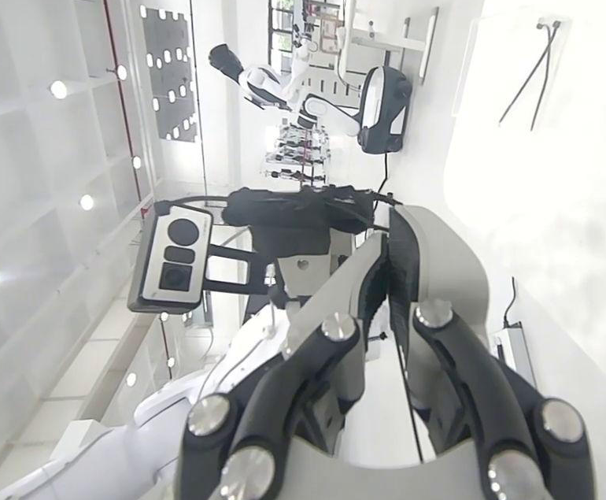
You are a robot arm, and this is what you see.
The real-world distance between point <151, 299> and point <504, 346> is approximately 4.4 feet.
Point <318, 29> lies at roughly 8.1 feet from the camera.
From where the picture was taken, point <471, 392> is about 0.2 feet away.
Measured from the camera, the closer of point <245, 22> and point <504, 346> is point <504, 346>.
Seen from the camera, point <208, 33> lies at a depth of 20.7 feet.
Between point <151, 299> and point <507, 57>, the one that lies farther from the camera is point <507, 57>.
